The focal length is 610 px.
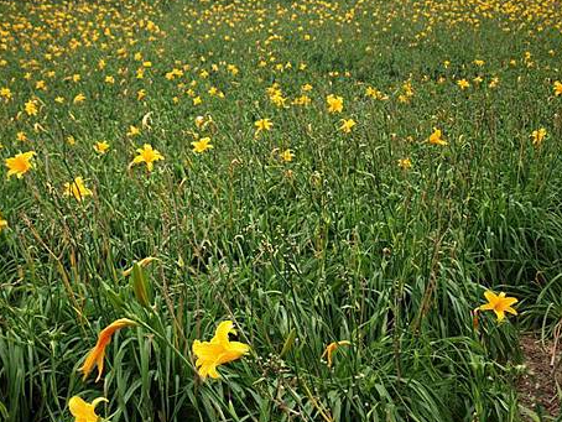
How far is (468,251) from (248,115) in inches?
113

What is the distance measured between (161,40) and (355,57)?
2955 millimetres

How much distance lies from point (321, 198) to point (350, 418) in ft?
3.73

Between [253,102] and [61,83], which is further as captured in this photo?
[61,83]

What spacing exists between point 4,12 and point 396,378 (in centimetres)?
1253

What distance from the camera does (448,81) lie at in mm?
6438

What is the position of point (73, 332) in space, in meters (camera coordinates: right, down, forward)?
(-0.73, 0.43, 2.12)

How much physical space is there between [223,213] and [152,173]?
39 cm

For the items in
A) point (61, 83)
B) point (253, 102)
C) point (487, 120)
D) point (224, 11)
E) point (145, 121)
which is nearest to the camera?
point (145, 121)

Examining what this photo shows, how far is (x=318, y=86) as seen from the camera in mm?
5774

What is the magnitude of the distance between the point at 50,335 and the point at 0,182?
194 cm

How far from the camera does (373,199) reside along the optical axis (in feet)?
10.1

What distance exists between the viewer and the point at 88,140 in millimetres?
4244

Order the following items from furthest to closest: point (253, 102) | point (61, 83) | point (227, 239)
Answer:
point (61, 83), point (253, 102), point (227, 239)

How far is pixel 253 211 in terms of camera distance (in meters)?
2.96

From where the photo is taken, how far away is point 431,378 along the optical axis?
209 centimetres

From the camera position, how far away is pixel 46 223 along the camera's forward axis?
270 cm

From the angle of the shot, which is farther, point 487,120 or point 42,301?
point 487,120

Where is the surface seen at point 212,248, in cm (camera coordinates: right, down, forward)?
(-30, 16, 266)

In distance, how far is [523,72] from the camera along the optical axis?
6.63m

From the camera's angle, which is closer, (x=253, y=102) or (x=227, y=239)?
(x=227, y=239)

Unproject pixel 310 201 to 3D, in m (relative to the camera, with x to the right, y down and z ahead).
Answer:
(0.14, -0.05, 3.06)

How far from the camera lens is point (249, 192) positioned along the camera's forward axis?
3.12 m
